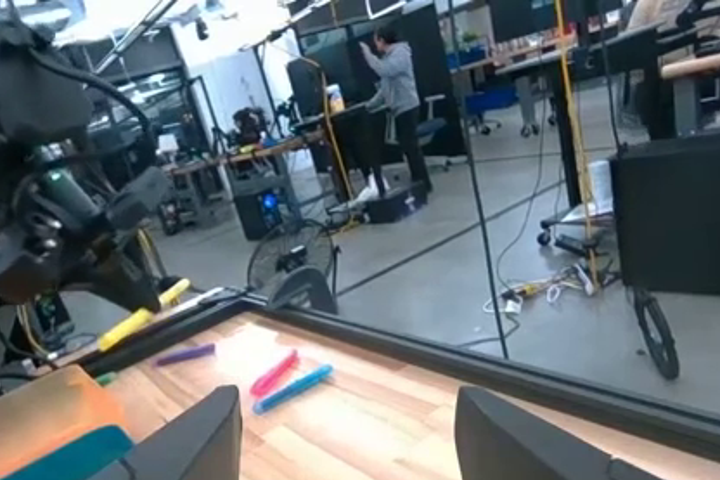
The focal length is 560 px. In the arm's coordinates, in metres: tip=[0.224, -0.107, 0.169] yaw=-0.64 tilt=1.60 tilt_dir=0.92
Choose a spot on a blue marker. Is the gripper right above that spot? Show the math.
Blue marker: at (317, 375)
Going straight down, the gripper lands: below the picture
Offset right in the picture ≈ -0.041 m
Offset up in the picture ≈ 0.403 m
Picture right, in the arm's axes = (cos(yaw), sin(yaw)) = (cos(-0.64), sin(-0.64)) = (0.802, -0.597)
Picture up, in the arm's axes = (-sin(yaw), cos(yaw)) = (0.597, 0.802)
Move = offset right * picture right + offset up * picture up = -0.041 * (0.802, -0.597) + 0.403 * (0.597, 0.802) = (0.208, 0.348) m
New position = tip + move = (0.224, -0.107) + (0.208, 0.348) = (0.432, 0.241) m
Distance to move = sqrt(0.208^2 + 0.348^2) = 0.405 m
Lined up (within 0.02 m)? 0.405 >= 0.02, so no
